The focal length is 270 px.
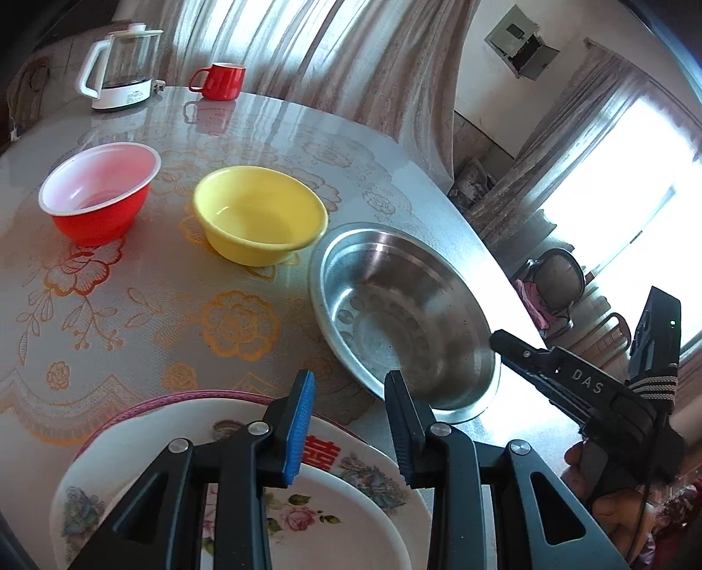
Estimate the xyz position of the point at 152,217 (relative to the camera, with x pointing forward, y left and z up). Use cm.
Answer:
(18.7, 17.8, 8.1)

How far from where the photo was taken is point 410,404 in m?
0.09

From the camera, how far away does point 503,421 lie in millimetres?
242

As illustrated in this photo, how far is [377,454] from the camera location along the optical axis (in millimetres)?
124

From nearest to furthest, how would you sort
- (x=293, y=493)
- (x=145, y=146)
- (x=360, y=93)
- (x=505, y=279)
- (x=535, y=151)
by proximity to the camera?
(x=293, y=493) < (x=145, y=146) < (x=505, y=279) < (x=360, y=93) < (x=535, y=151)

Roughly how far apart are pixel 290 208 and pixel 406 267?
124 millimetres

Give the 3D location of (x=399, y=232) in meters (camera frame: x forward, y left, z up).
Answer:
(0.240, -0.047, 0.069)

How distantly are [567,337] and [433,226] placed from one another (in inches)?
75.09

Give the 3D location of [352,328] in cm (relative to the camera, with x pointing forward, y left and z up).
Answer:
(22.2, -0.3, -1.8)

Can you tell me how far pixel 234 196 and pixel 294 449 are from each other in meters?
0.23

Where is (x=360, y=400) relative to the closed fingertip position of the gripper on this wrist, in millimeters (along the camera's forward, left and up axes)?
(56, -9, -33)

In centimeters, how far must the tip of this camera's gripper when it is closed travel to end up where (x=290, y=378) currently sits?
5.9

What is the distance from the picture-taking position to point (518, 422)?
25.4cm

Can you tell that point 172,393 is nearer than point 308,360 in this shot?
Yes

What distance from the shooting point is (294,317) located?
0.664 ft

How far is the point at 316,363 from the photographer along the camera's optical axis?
7.41 inches

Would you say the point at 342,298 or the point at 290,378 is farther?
the point at 342,298

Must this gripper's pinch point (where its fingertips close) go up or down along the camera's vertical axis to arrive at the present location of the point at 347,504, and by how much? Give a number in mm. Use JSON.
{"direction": "down", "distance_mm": 63}

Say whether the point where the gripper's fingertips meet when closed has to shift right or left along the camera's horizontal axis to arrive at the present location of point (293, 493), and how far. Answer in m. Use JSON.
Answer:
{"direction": "left", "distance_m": 0.027}

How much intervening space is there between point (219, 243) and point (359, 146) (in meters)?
0.48

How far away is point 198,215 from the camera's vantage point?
161 mm

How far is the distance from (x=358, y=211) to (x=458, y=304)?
181 millimetres

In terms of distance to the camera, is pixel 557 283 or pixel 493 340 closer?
pixel 493 340

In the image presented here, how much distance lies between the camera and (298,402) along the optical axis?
3.64 inches

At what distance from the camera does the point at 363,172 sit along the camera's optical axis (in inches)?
17.11

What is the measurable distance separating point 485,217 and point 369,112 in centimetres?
138.7

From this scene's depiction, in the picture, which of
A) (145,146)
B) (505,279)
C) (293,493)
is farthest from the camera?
(505,279)
